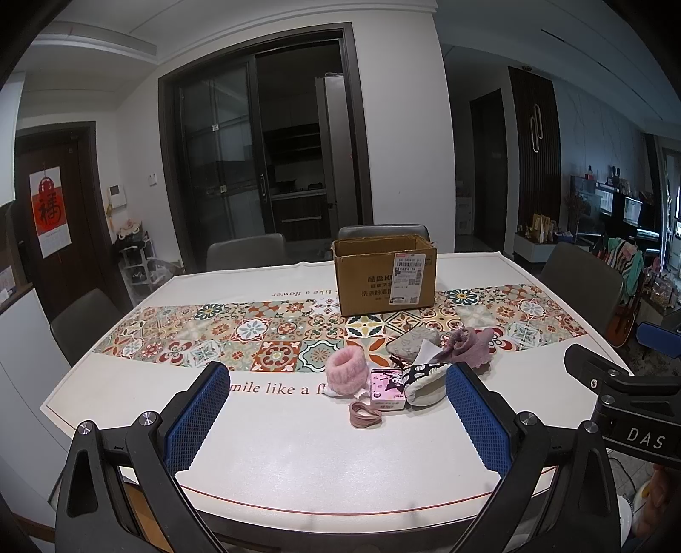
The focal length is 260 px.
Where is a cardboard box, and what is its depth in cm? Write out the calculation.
Pixel: (381, 273)
Endpoints: (336, 278), (435, 268)
Size in pixels = √((435 - 336)² + (278 - 268)²) = 100 px
Real size ≈ 22.9 cm
Depth = focal length × real size / size in pixels = 260 × 22.9 / 100 = 59.5 cm
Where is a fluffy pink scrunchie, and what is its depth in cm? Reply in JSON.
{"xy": [346, 367], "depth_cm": 38.5}
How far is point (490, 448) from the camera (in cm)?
6.6
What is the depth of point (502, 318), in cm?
53.3
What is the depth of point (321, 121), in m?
1.647
